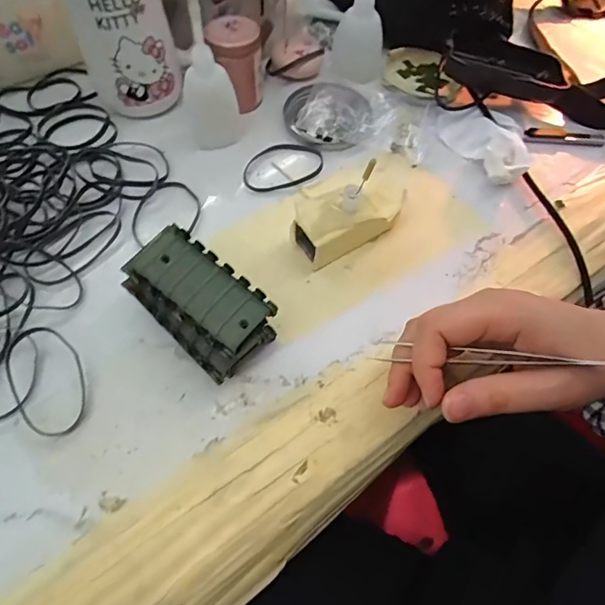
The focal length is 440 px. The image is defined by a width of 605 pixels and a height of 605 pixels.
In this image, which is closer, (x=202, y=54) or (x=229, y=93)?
(x=202, y=54)

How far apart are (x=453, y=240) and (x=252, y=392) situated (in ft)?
0.638

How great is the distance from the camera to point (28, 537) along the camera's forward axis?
0.804 ft

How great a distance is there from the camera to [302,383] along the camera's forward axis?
11.39 inches

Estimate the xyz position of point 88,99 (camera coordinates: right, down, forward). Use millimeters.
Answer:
(-193, -183, 397)

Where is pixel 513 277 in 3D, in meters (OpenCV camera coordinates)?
(0.158, -0.019, 0.331)

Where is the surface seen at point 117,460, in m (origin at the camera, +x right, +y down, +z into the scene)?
(-0.111, 0.095, 0.265)

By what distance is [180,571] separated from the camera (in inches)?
9.08

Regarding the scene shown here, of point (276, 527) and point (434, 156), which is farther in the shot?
point (434, 156)

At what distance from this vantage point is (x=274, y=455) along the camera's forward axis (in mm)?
264

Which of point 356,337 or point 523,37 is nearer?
point 356,337

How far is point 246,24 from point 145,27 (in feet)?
0.262

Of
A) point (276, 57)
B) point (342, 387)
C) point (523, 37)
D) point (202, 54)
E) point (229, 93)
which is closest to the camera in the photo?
point (342, 387)

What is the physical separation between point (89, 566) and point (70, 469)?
5.6cm

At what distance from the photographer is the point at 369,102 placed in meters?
0.408

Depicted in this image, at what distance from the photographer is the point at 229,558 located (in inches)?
9.29

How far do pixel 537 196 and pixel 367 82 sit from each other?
192 millimetres

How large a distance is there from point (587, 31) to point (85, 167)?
21.31 inches

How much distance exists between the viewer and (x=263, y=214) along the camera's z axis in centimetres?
35.1

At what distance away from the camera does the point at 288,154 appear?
383 mm

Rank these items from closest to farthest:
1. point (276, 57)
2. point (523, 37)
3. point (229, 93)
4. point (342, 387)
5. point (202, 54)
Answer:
1. point (342, 387)
2. point (202, 54)
3. point (229, 93)
4. point (276, 57)
5. point (523, 37)

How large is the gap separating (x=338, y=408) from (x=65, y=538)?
0.170 meters

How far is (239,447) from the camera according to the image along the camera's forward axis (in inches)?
10.51
